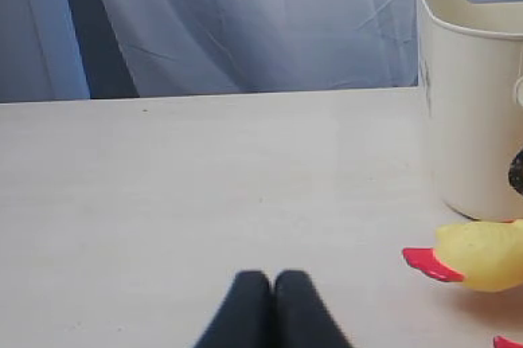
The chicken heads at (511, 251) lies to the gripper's right.
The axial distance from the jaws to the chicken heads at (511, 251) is 8in.
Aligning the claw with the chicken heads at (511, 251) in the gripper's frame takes 5in to the right and 4in down.
